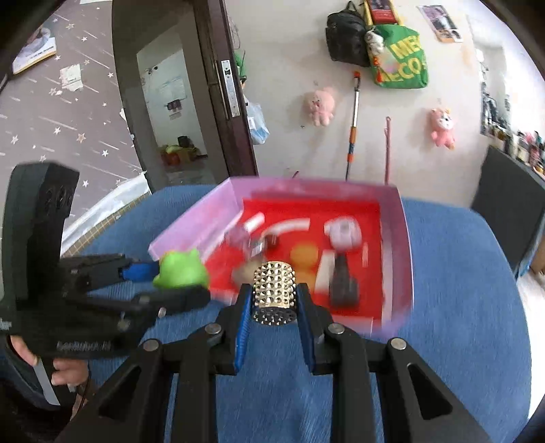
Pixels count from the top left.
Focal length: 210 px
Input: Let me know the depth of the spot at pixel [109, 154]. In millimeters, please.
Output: ~578 mm
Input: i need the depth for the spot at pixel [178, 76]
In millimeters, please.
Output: ~3012 mm
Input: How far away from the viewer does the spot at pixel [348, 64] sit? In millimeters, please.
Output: ~827 mm
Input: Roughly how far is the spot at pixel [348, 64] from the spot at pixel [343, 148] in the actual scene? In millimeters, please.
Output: ~553 mm
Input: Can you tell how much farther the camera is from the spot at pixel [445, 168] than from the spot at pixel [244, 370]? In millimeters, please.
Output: ~762 mm
